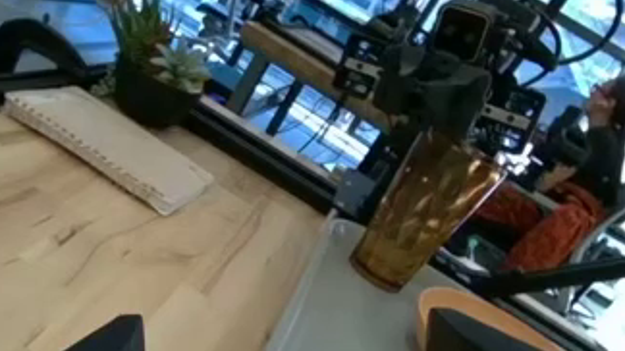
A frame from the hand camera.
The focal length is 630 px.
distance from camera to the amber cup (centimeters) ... 58.5
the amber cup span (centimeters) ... 16.4
